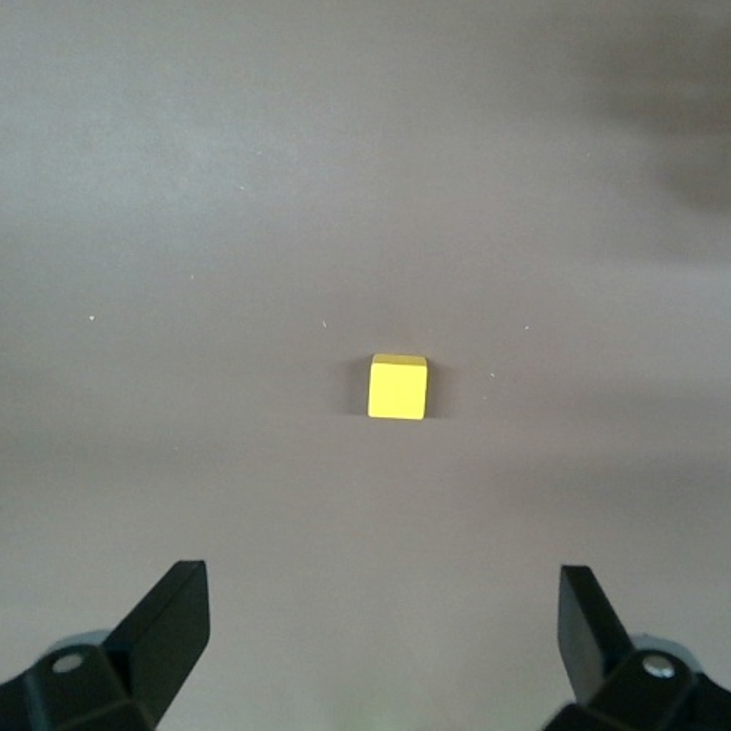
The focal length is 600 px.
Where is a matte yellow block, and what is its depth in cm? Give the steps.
Location: (399, 376)
Endpoints: (369, 385), (425, 388)
Size in pixels = sqrt((425 - 369)^2 + (388 - 385)^2) = 56 px
Actual size: about 4.9 cm
Distance = focal length * actual size / size in pixels = 600 * 4.9 / 56 = 52.5 cm
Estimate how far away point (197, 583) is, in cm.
14.3
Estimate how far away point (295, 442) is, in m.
0.59
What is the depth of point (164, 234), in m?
0.55
